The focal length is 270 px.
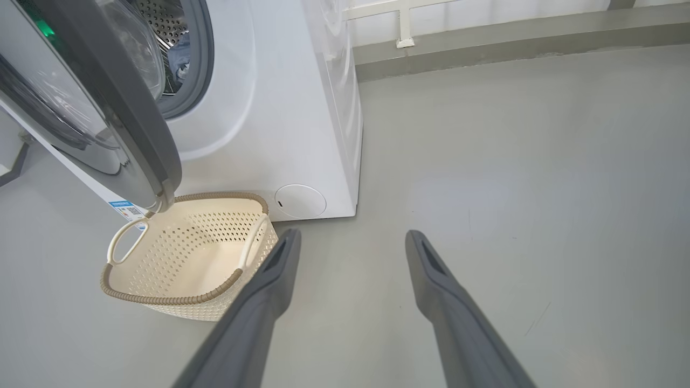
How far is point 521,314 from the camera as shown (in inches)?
14.98

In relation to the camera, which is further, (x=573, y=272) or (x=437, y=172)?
(x=437, y=172)

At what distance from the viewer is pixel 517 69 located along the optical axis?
36.32 inches

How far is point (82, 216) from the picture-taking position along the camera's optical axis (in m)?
0.810

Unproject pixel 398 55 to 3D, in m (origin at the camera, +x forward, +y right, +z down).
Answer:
(1.000, 0.208, -0.518)

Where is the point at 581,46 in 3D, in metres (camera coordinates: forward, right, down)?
(0.916, 0.859, -0.527)

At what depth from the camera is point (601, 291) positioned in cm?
37.8

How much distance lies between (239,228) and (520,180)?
60.8 centimetres

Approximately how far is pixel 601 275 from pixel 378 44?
3.440 feet

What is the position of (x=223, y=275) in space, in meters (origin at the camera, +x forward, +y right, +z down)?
(0.548, -0.247, 0.172)

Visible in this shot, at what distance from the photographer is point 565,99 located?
733 mm

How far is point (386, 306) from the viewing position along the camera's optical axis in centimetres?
42.9

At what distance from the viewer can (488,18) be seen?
1033 mm

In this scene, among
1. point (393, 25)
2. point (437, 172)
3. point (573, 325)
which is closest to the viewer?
point (573, 325)

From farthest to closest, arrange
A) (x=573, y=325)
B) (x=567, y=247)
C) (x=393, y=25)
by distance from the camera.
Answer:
1. (x=393, y=25)
2. (x=567, y=247)
3. (x=573, y=325)

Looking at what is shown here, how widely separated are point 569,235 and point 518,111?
1.416ft

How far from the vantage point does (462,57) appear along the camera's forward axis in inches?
38.54

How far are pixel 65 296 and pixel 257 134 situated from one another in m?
0.639

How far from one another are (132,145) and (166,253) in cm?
42.7

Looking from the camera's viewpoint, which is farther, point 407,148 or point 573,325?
point 407,148

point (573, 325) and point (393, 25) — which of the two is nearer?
point (573, 325)

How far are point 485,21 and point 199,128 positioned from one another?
45.61 inches

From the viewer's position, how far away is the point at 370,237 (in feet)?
1.747
